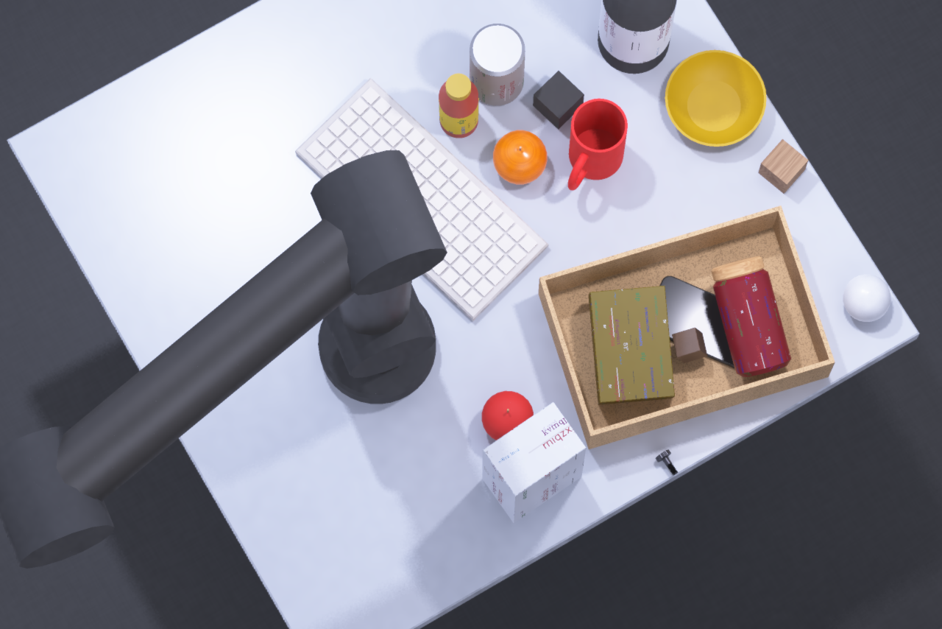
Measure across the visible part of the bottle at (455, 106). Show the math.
True size ≈ 4.6 cm
Edges: (438, 106), (477, 106)
Size in pixels = 477 - 438 = 39 px
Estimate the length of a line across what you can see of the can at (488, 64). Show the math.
True size ≈ 6.4 cm
Edges: (469, 64), (524, 64)
Size in pixels = 524 - 469 = 55 px
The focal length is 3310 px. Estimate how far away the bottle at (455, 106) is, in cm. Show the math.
Distance from the camera = focal length * true size / size in pixels = 3310 * 4.6 / 39 = 390.4 cm
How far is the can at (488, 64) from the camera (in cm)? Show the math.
Distance from the camera = focal length * true size / size in pixels = 3310 * 6.4 / 55 = 385.2 cm
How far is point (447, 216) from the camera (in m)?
3.975
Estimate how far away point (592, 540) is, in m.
4.523
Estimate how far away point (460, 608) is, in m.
4.500
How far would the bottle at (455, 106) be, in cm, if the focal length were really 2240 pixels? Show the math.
Distance from the camera = focal length * true size / size in pixels = 2240 * 4.6 / 39 = 264.2 cm
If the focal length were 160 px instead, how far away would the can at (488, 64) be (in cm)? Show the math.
Distance from the camera = focal length * true size / size in pixels = 160 * 6.4 / 55 = 18.6 cm
